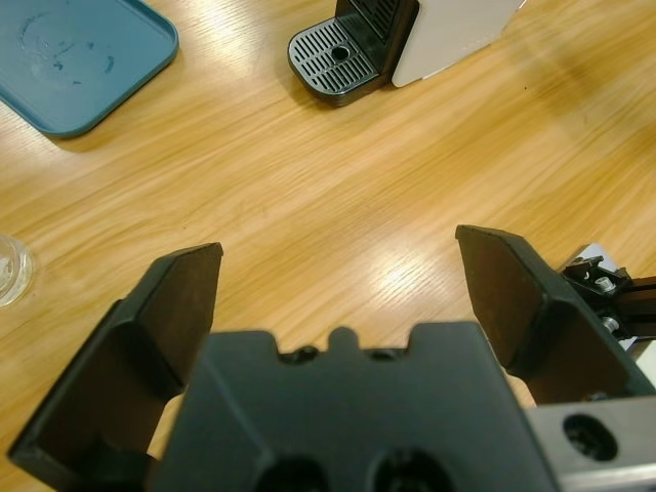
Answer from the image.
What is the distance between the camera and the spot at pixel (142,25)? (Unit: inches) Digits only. 12.4
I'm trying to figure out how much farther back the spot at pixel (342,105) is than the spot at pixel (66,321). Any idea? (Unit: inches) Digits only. 3.1
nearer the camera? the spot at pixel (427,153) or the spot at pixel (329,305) spot at pixel (329,305)
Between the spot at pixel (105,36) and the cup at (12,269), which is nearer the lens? cup at (12,269)
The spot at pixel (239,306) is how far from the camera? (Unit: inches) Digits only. 11.0
